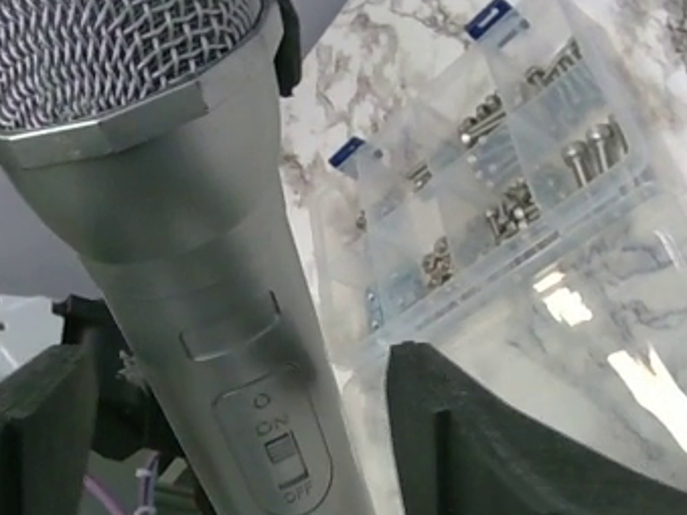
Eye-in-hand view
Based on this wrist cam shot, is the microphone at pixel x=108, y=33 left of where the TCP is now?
yes

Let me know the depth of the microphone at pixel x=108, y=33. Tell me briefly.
Close to 97 millimetres.

